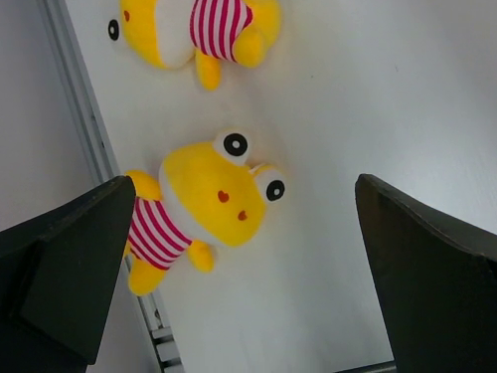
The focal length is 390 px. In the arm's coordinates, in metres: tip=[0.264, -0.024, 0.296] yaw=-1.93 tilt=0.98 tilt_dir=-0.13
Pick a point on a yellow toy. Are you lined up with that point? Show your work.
Yellow toy: at (183, 12)
Going straight down, the gripper lands at: (331, 170)
Error right in the picture ≈ -0.136 m
Error up in the picture ≈ 0.161 m
Picture right, in the arm's axes = (cos(yaw), sin(yaw)) = (cos(-1.93), sin(-1.93)) = (-0.352, -0.936)
Picture up, in the arm's axes = (-sin(yaw), cos(yaw)) = (0.936, -0.352)
Move = error right · picture right + error up · picture up = -0.136 · (-0.352, -0.936) + 0.161 · (0.936, -0.352) = (0.199, 0.071) m
Goal = tip + move = (0.264, -0.024) + (0.199, 0.071) = (0.463, 0.047) m
Length of the move = √(0.199² + 0.071²) = 0.211 m
Lined up (within 0.02 m)? 0.211 ≥ 0.02, so no
